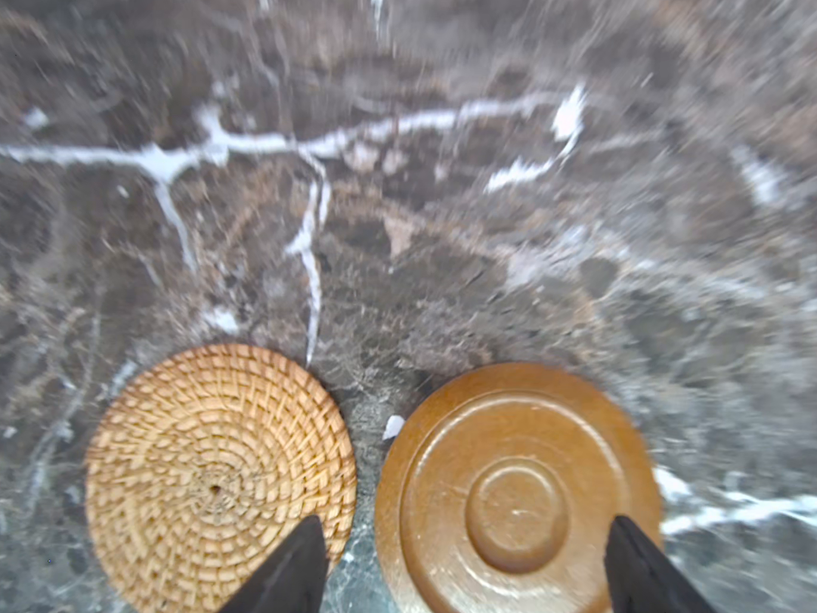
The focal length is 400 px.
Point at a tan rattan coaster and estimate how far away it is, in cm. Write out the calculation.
Pixel: (221, 455)
Edge pixels: (92, 537), (341, 420)
Apparent size = sqrt((341 - 92)^2 + (537 - 420)^2) = 275 px
Actual size ≈ 10.6 cm
Distance = focal length * actual size / apparent size = 400 * 10.6 / 275 = 15.4 cm
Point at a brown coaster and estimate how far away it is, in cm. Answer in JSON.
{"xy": [515, 468], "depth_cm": 15.5}
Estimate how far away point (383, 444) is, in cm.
16.3
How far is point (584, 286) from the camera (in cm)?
16.7
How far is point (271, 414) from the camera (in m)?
0.158
